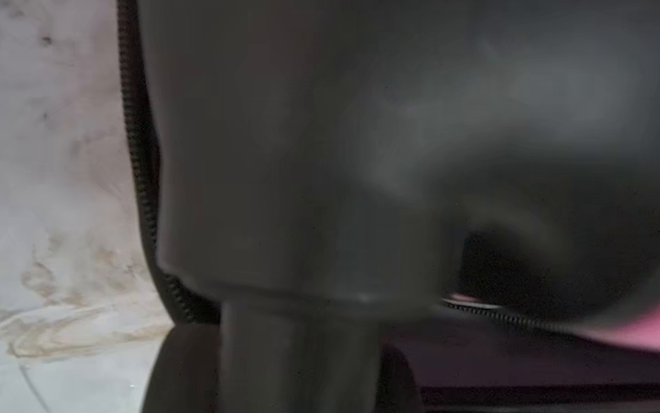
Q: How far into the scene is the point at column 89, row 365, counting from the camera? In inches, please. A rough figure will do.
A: 8 in
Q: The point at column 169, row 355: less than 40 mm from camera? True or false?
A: False
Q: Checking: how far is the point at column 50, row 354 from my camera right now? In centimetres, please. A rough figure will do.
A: 21 cm
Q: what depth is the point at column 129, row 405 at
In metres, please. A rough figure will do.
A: 0.22 m
